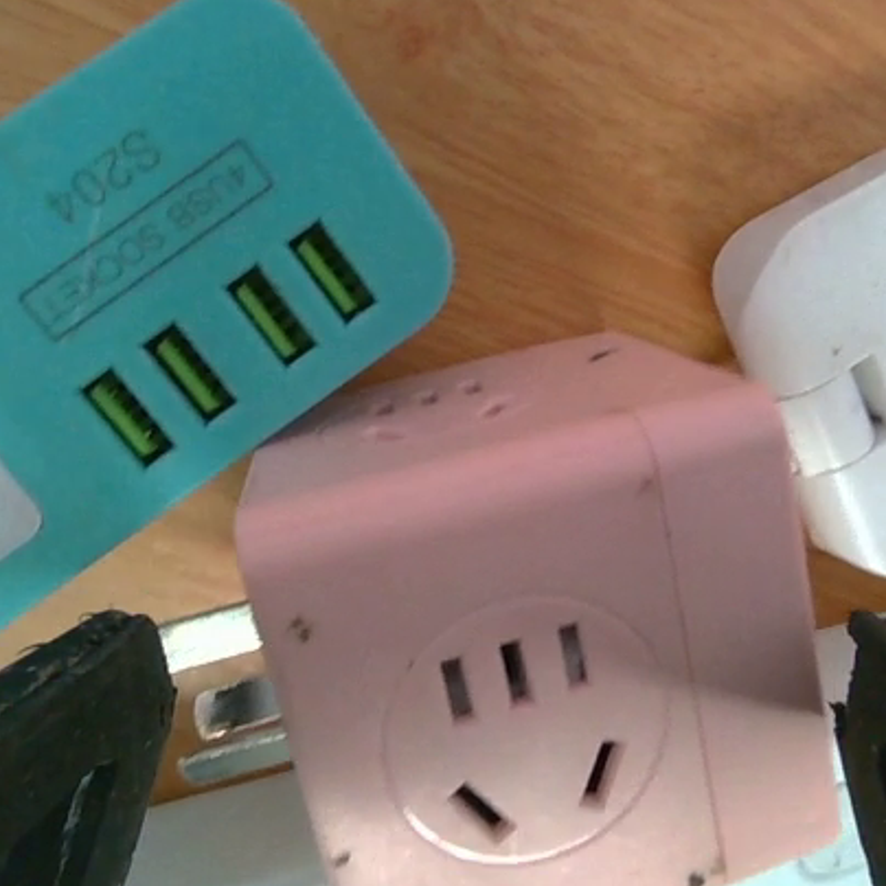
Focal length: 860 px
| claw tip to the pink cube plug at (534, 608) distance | 12 millimeters. |
